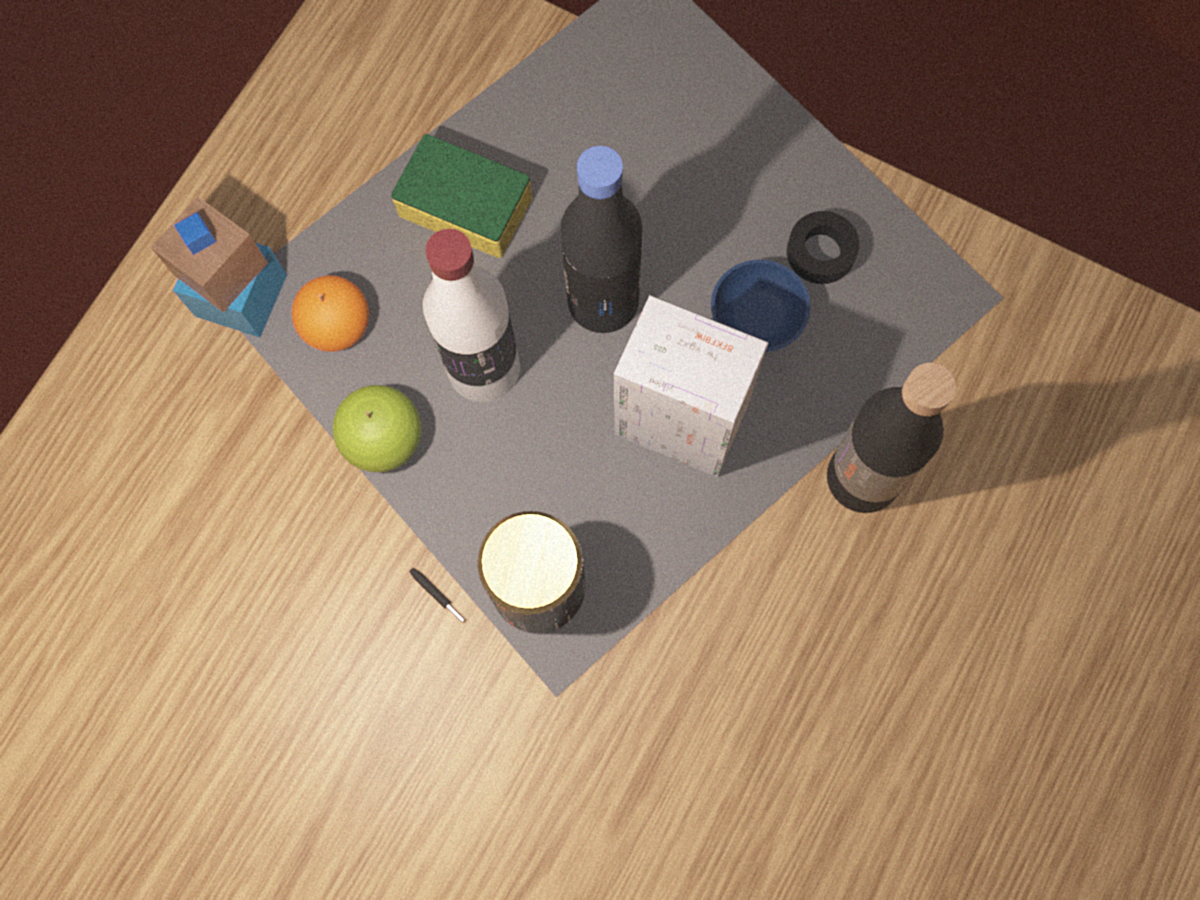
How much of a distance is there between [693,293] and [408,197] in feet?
0.814

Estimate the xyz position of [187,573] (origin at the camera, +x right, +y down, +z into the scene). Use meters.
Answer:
(-0.326, 0.098, 1.018)

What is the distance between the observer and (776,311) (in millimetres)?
1066

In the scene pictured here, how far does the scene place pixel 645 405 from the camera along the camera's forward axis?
935mm

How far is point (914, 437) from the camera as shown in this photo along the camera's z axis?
861 mm

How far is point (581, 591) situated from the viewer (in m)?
0.958

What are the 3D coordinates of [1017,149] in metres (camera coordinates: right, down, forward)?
(0.696, -0.501, 2.149)

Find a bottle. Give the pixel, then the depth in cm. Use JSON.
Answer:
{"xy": [601, 246], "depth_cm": 91.8}

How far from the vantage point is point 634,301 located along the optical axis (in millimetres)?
1037

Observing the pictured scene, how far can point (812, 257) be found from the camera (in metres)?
1.062

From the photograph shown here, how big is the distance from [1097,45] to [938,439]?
5.267 ft

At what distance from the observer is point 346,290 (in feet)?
3.361

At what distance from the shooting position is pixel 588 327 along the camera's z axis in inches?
41.77

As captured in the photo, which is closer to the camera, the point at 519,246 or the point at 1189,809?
the point at 1189,809

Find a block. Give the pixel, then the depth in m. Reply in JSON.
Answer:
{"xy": [216, 261], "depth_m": 0.967}

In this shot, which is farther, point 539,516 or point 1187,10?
point 1187,10

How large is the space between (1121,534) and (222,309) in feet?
2.390

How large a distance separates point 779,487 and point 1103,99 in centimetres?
147.9

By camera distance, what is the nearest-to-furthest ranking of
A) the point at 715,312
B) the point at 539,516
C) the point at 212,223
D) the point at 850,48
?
the point at 539,516, the point at 212,223, the point at 715,312, the point at 850,48
